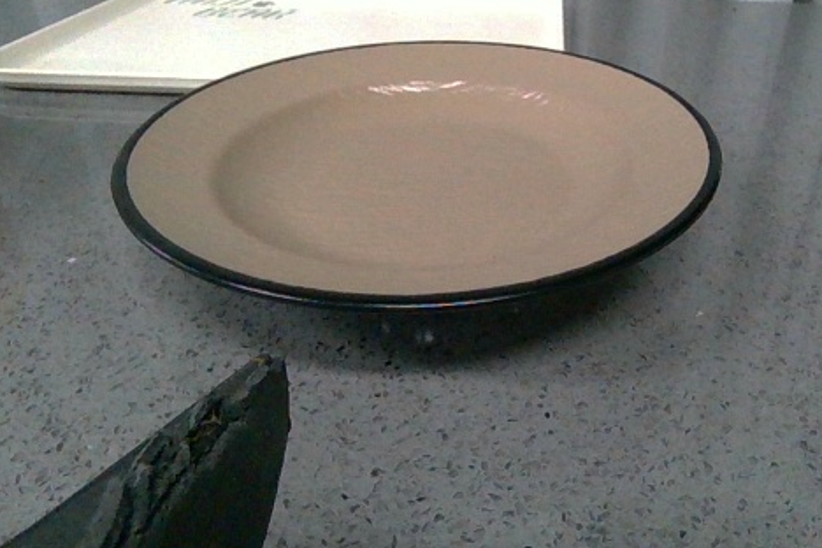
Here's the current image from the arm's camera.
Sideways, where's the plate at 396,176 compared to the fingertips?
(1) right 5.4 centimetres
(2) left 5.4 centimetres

(2)

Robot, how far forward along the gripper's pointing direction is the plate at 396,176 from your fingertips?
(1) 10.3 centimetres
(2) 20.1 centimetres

(2)

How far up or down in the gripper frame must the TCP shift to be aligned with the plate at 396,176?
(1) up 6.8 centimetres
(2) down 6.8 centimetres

(2)

